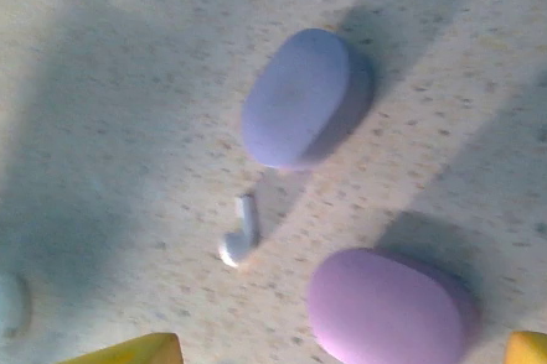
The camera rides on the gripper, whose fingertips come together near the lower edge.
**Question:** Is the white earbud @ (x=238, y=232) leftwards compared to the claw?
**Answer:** Yes

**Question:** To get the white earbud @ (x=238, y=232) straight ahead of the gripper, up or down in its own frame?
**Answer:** Down

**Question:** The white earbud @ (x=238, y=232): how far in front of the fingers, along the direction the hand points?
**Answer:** About 12.1 cm

